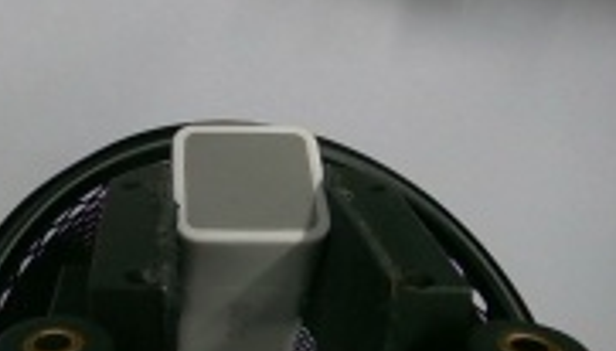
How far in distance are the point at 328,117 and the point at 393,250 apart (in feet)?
0.574

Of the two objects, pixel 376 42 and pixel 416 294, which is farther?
pixel 376 42

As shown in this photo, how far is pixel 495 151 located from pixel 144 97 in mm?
123

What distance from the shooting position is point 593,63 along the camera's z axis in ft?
1.017

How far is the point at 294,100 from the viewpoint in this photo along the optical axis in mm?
255

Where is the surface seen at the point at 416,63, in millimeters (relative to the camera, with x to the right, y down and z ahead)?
(38, -41, 282)

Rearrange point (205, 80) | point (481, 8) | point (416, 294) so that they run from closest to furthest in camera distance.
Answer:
point (416, 294) < point (205, 80) < point (481, 8)

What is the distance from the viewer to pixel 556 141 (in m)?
0.282

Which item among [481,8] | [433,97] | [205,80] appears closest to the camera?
[205,80]

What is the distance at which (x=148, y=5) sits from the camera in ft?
0.844

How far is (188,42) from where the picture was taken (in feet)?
0.836

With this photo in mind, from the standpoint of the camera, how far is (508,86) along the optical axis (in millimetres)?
290

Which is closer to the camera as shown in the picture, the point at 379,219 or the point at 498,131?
the point at 379,219

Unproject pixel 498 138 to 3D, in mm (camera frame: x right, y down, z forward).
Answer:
(65, -13, 275)

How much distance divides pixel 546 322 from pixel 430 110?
8.0 cm

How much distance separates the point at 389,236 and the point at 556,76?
9.17 inches

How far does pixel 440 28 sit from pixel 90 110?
14.1cm

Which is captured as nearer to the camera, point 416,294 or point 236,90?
point 416,294

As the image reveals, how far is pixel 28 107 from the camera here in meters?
0.222

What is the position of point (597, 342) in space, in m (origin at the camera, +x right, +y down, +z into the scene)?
(0.086, 0.051, 0.243)

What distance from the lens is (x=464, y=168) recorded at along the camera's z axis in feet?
0.862

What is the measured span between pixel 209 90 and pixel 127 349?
0.592 ft

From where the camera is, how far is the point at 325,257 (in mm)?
97
